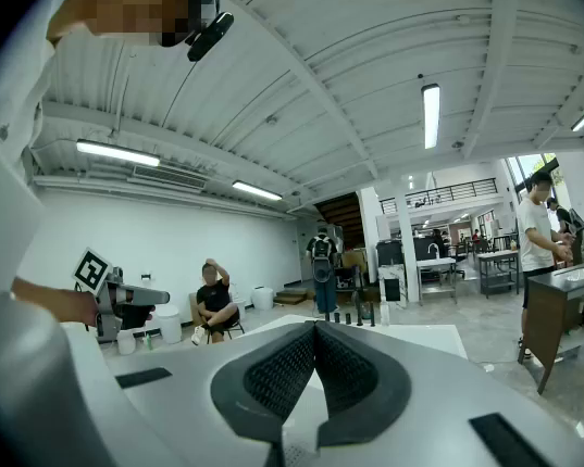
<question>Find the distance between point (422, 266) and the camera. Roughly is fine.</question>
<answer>2.4 meters.</answer>
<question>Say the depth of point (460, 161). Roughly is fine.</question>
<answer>2.1 meters.</answer>
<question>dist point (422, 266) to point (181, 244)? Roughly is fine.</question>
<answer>4.7 meters.</answer>
